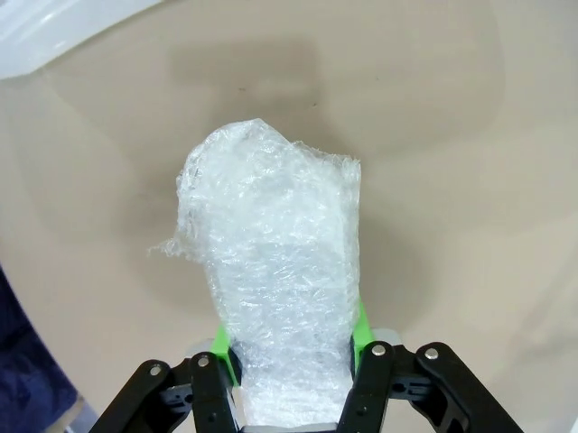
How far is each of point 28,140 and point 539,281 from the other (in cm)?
40.5

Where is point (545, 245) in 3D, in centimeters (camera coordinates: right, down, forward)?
(19.5, 1.9, 20.0)

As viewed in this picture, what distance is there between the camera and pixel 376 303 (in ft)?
0.699

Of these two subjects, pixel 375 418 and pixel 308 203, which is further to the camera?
pixel 308 203

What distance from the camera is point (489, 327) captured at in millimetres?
222

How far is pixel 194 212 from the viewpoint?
110mm

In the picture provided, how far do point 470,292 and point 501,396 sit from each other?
0.519 feet

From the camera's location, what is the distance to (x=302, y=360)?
12.1cm

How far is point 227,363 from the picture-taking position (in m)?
0.110

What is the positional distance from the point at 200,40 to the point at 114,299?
0.186 metres

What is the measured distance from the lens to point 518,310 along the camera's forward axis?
218 millimetres

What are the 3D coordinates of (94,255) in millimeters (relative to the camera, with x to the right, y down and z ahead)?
(-140, 24, 203)

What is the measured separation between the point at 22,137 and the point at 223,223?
19.5cm

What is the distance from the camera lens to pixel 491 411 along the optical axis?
0.219 feet

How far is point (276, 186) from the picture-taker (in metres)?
0.107

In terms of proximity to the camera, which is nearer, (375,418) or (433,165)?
(375,418)

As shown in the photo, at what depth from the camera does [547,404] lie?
0.879 feet

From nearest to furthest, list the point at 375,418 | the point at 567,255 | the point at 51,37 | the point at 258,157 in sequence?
the point at 375,418 → the point at 258,157 → the point at 51,37 → the point at 567,255

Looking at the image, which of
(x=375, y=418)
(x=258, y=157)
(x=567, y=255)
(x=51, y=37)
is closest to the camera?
(x=375, y=418)

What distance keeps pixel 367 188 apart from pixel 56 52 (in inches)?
8.76

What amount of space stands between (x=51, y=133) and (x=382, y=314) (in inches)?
10.29

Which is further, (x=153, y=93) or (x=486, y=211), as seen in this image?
(x=486, y=211)

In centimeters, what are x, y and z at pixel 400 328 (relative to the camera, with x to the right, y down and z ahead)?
(7.8, 7.7, 22.0)
